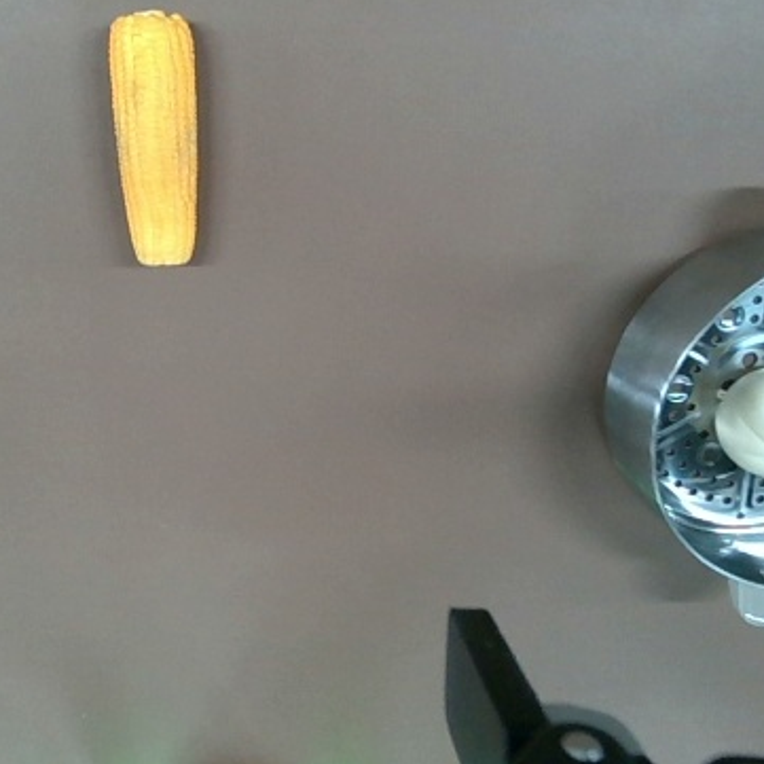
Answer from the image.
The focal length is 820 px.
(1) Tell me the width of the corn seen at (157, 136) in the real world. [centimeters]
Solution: Roughly 5.0 cm.
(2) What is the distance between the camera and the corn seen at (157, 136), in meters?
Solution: About 0.493 m.
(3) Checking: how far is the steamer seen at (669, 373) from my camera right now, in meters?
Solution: Roughly 0.503 m.
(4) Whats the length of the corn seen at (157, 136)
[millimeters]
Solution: Around 153 mm long.
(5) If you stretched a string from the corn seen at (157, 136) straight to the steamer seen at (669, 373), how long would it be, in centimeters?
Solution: 34.6 cm
